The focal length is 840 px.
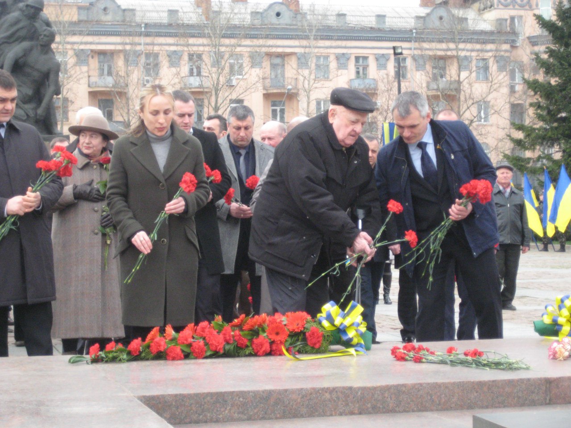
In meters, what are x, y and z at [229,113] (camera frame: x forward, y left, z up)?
(7.66, 0.51, 0.91)

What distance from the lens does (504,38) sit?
56.0 meters

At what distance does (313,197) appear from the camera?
5.12 metres

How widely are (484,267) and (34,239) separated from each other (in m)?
3.04

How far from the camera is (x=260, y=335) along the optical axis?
4688 mm

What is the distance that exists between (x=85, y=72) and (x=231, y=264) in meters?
46.2

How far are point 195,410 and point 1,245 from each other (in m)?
2.27

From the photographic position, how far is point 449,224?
5695 mm

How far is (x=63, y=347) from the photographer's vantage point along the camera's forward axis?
7066 mm

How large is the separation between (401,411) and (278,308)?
1.54 meters

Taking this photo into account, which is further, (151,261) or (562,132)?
(562,132)

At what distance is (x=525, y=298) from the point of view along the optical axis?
42.5 ft

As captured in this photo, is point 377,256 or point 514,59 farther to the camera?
point 514,59

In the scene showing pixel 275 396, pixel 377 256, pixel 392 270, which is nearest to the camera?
pixel 275 396

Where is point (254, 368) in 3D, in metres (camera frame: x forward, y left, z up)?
(4.31, 0.16, -0.79)

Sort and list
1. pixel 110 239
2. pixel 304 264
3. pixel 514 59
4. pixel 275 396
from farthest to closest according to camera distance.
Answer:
pixel 514 59 → pixel 110 239 → pixel 304 264 → pixel 275 396

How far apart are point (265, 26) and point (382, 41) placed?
36.6 ft

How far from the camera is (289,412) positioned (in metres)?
3.81

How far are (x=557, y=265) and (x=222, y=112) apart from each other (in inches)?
1139

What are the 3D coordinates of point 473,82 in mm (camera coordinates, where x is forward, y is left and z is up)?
(51000, -11378, 7958)

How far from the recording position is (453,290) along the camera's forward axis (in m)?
6.43

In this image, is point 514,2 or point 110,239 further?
point 514,2

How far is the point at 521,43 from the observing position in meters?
58.8
